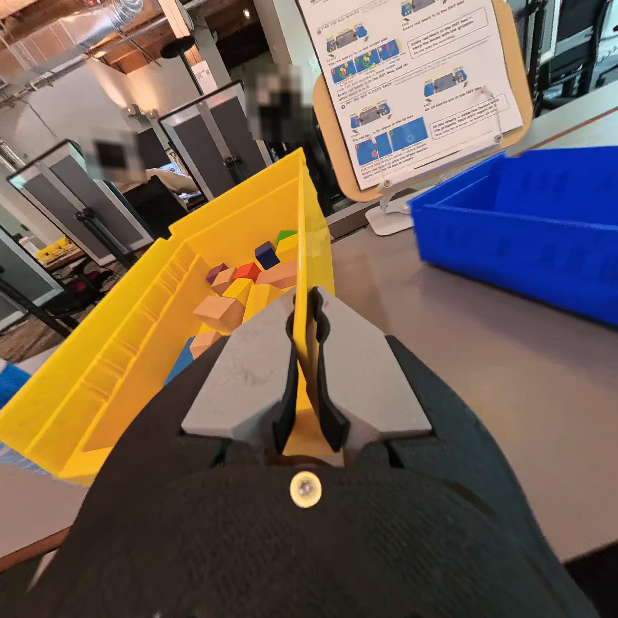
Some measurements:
the spot at column 531, row 30 ↔ the blue box near column 521, row 248 distance:
985 millimetres
estimated depth of the white stand near column 391, row 221:
598 millimetres
the yellow box near column 133, row 327 z-depth:
244 millimetres
distance from camera to the blue box near column 521, row 248:
283 millimetres
range the white stand near column 391, row 221 to the spot at column 567, row 12:
2981 millimetres
the spot at column 531, row 30 z distance from camera:
761 millimetres
